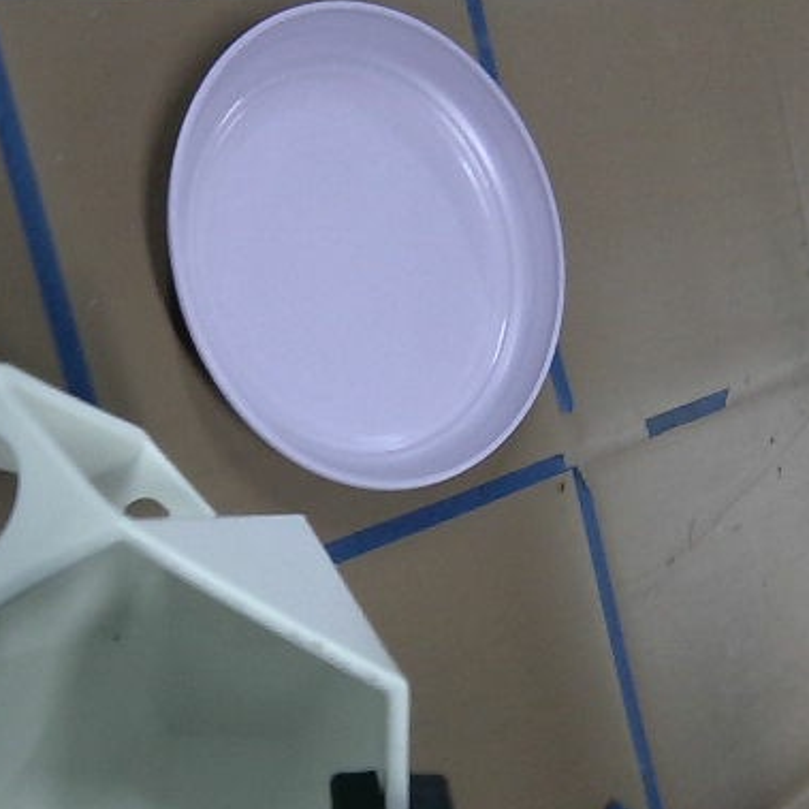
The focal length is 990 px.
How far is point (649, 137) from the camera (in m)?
0.537
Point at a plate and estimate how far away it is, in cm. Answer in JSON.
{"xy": [366, 238], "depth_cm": 43.0}
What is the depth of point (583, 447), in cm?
50.4
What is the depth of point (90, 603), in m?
0.189
